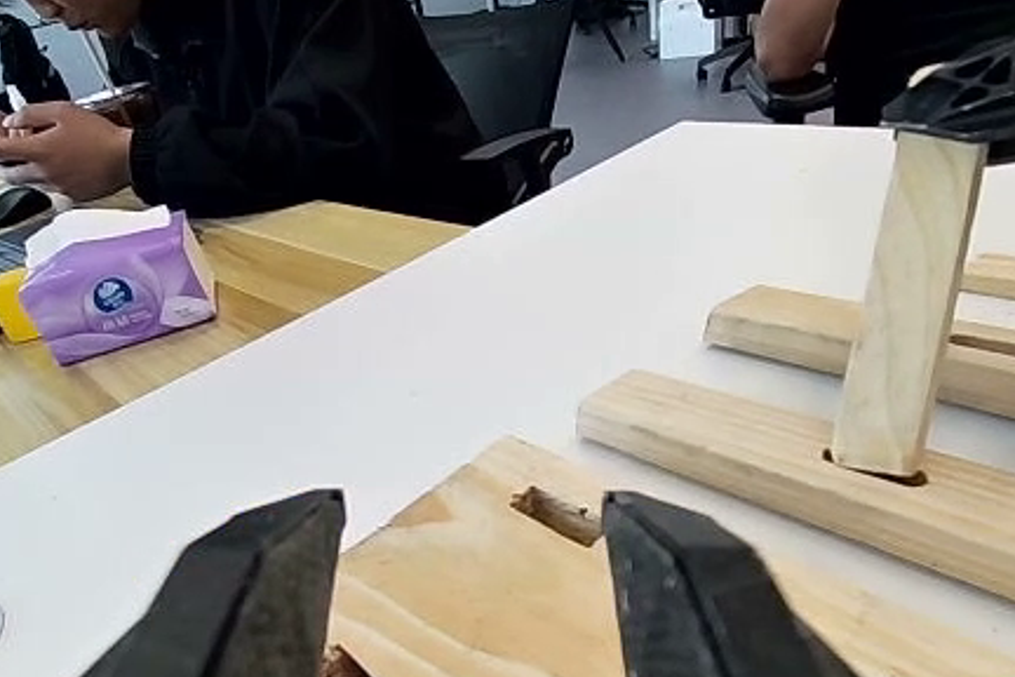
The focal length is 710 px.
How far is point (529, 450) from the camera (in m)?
0.28
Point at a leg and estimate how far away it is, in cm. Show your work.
Position in the image: (936, 175)
Edge pixels: (872, 471), (944, 140)
Size in the image = √((944 - 872)² + (471 - 140)²) = 339 px
Physical size ≈ 10.2 cm
Depth = focal length × physical size / size in the image = 710 × 10.2 / 339 = 21.4 cm
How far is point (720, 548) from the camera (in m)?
0.07
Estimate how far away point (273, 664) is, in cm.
7.3
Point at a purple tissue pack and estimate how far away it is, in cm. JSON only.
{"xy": [116, 280], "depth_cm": 51.2}
